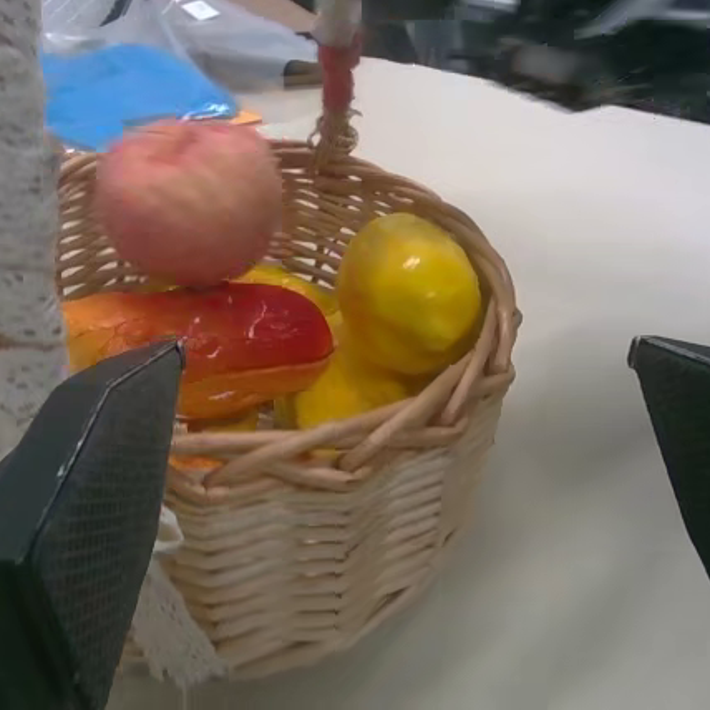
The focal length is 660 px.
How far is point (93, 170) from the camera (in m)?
0.27
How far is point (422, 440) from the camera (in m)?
0.17
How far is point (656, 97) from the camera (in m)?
0.24
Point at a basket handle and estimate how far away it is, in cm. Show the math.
Position in the image: (337, 30)
Edges: (315, 38), (358, 39)
Size in the image = √((358 - 315)² + (39 - 38)²) = 43 px
Actual size ≈ 1.7 cm
Distance = focal length · actual size / size in the image = 660 · 1.7 / 43 = 26.1 cm
